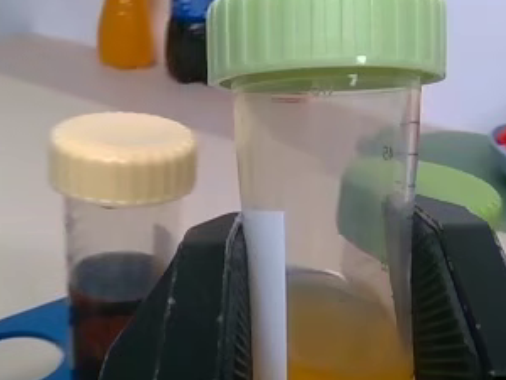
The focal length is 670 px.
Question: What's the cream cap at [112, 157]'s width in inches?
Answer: I'd estimate 1.2 inches.

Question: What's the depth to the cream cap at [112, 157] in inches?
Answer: 5.4 inches, roughly.

